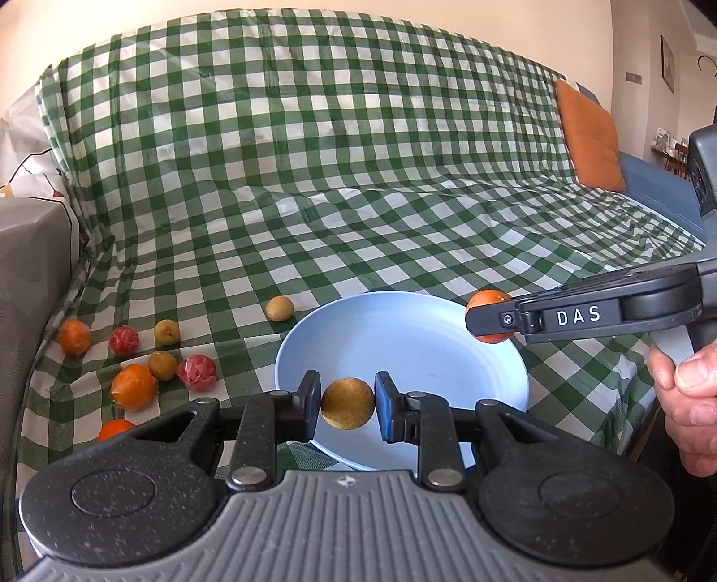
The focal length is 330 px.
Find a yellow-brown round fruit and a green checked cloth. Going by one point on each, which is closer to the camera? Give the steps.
Yellow-brown round fruit: pixel (347, 404), depth ≈ 12.6 cm
Green checked cloth: pixel (359, 215), depth ≈ 54.1 cm
Comparison: 12.6 < 54.1
Closer: yellow-brown round fruit
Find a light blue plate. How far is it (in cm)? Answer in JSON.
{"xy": [417, 340], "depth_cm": 30.1}
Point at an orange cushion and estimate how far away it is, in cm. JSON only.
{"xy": [589, 134], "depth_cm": 86.9}
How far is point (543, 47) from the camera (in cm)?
81.4
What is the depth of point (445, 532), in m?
0.04
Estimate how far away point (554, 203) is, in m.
0.65
